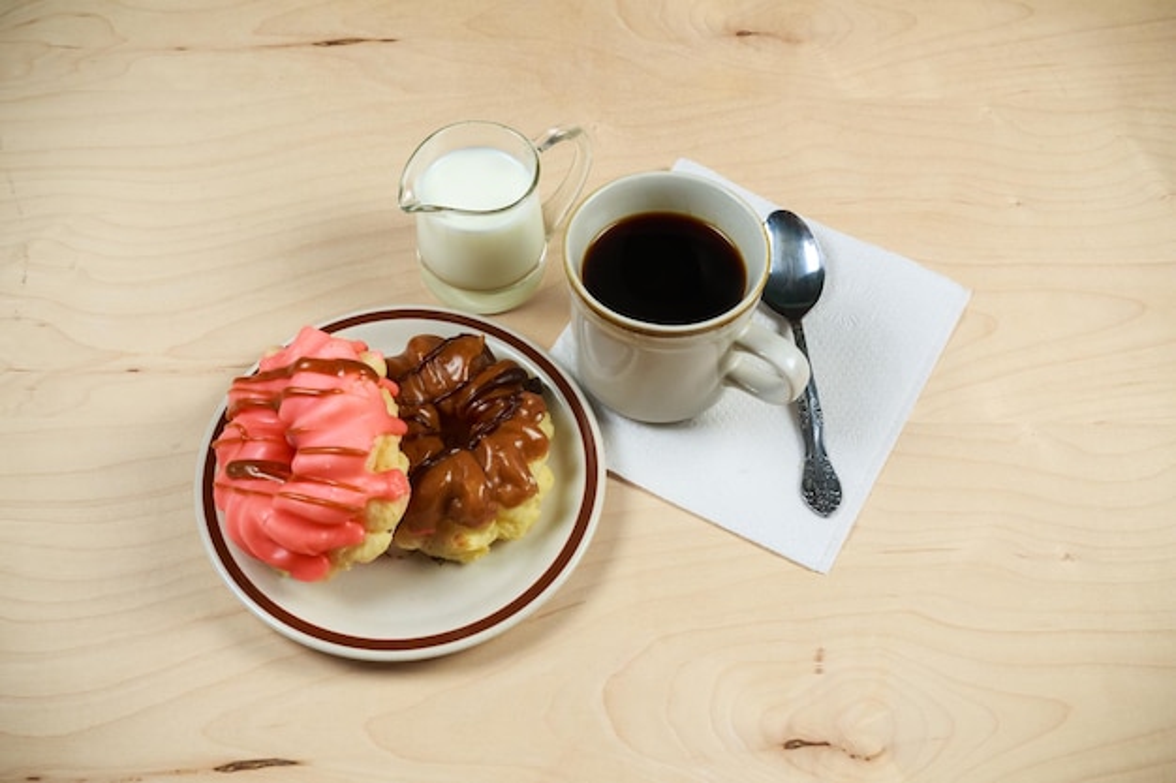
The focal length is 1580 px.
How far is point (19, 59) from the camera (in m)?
0.79
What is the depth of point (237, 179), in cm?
75.9
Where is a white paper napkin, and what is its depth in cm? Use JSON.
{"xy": [763, 438], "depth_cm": 69.5}
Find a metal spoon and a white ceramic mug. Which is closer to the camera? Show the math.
Metal spoon: pixel (793, 305), depth ≈ 71.8 cm
White ceramic mug: pixel (677, 348), depth ≈ 63.5 cm
Depths: 63.5 < 71.8
Closer to the camera: white ceramic mug
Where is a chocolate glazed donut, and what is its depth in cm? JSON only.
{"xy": [466, 430], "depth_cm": 65.6}
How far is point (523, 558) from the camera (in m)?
0.65
